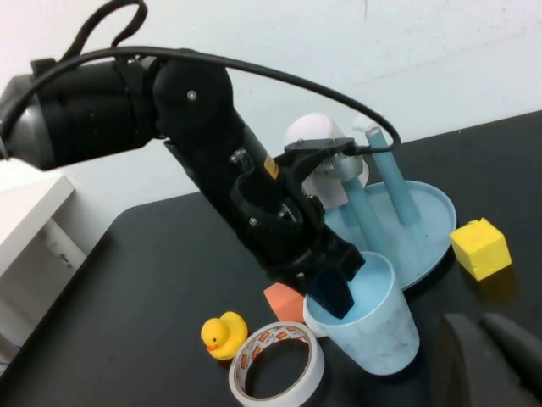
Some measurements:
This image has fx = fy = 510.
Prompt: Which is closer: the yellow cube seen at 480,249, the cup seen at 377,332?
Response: cup

